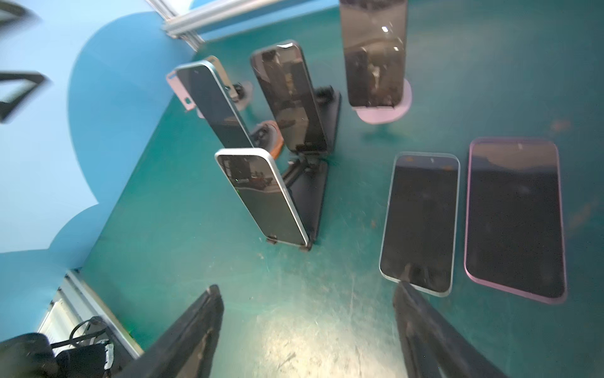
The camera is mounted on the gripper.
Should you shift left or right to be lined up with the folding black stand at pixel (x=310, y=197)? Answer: Right.
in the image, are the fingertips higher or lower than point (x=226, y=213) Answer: Lower.
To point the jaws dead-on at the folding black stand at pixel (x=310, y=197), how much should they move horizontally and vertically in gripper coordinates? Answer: Right: 0.5 inches; down: 3.3 inches.
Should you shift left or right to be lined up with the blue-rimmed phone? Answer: Right.
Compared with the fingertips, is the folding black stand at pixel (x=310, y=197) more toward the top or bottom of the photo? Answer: Top.
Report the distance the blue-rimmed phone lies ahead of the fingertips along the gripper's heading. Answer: About 5.3 inches.
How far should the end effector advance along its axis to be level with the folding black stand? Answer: About 8.2 inches.
